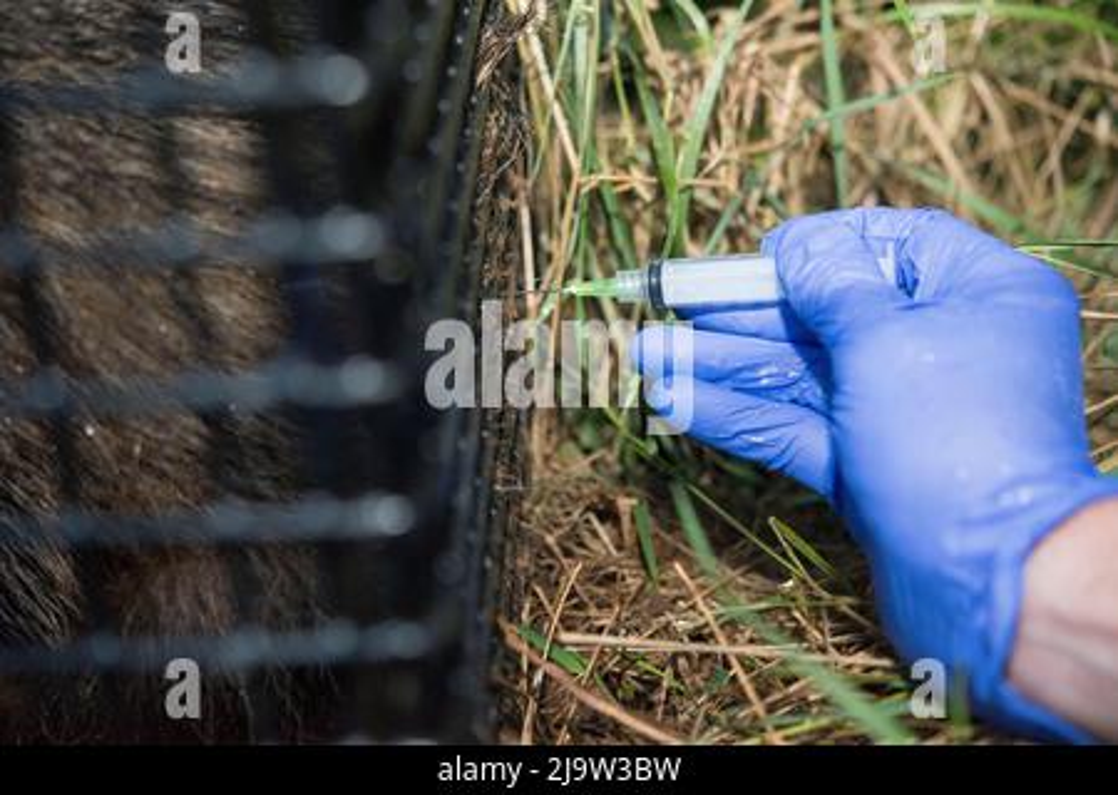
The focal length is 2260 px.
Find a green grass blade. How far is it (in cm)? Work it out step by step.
Position in the image: (828, 681)
Edges: (724, 602), (913, 741)
Span in pixels = sqrt((913 - 724)**2 + (741 - 602)**2) = 235 px
Real span ~ 6.2 cm
Depth = focal length * real span / span in pixels = 2260 * 6.2 / 235 = 59.6 cm
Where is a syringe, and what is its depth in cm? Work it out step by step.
Position in the image: (689, 281)
Edges: (562, 289), (778, 279)
Span in pixels = sqrt((778 - 562)**2 + (289 - 279)**2) = 216 px
Real span ~ 6.6 cm
Depth = focal length * real span / span in pixels = 2260 * 6.6 / 216 = 69.1 cm
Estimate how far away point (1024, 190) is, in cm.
95.1
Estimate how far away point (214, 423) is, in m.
0.677
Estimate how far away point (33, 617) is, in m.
0.695
